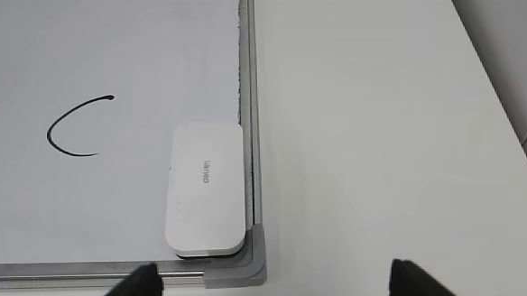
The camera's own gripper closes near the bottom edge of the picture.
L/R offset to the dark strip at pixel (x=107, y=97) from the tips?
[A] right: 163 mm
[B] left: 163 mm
[B]
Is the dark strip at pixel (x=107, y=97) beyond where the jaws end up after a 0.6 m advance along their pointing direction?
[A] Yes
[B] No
[B]
